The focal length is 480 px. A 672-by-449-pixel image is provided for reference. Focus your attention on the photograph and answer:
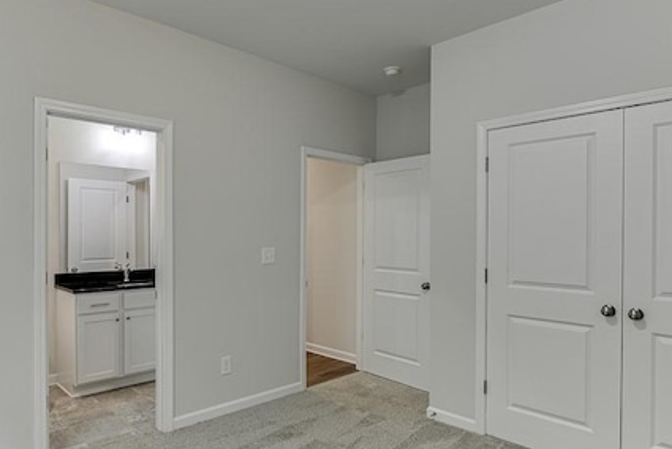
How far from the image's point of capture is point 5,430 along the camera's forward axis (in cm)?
229

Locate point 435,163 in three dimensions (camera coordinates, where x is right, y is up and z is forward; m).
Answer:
(0.67, 0.42, 3.40)

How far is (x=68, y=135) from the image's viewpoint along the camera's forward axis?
4080mm

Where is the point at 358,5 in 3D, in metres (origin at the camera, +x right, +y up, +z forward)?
(0.11, 1.26, 2.83)

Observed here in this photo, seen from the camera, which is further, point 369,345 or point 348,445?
point 369,345

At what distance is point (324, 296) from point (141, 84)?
2904 mm

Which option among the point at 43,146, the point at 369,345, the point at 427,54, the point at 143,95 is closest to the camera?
the point at 43,146

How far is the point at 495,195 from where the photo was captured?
3.10 metres

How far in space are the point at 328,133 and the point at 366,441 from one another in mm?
2449

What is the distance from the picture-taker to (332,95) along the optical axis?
4206 mm

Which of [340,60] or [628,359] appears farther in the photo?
[340,60]

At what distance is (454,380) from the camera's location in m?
3.25

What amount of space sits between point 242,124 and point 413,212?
160cm

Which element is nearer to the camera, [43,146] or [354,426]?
[43,146]

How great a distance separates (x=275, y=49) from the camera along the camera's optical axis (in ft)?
11.4

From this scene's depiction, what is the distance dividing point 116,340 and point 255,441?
1644 millimetres

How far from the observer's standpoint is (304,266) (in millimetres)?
3905

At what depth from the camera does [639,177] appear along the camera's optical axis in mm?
2593

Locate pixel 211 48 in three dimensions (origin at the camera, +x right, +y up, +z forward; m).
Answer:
(-0.87, 1.22, 3.29)

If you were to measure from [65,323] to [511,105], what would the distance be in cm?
367

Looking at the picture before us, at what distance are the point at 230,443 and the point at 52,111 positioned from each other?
2184mm

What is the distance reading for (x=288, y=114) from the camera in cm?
381

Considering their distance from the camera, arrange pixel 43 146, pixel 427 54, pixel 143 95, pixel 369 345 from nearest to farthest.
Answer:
pixel 43 146 < pixel 143 95 < pixel 427 54 < pixel 369 345
